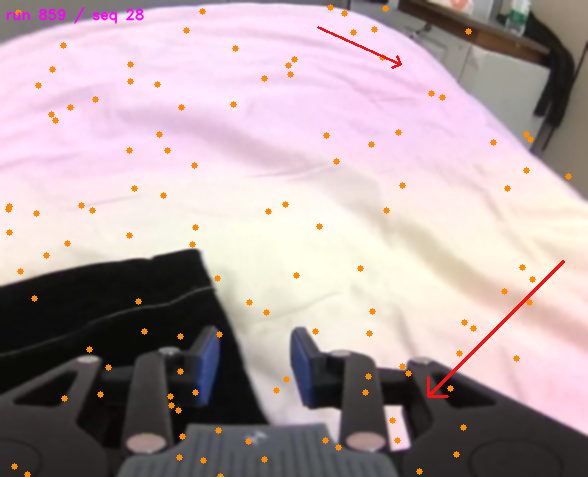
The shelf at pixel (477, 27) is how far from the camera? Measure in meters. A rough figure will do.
0.78 m

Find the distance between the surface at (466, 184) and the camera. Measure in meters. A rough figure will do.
0.30 m

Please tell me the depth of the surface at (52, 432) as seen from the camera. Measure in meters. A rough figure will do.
0.05 m

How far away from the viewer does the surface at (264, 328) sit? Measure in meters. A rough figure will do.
0.21 m

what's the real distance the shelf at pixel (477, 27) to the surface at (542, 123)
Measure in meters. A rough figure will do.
0.76 m

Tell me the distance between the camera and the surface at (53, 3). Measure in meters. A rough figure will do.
0.50 m

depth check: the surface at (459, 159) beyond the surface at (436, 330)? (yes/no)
yes

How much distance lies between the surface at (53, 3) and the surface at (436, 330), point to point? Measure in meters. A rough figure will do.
0.79 m

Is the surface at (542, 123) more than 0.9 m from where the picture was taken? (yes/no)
yes

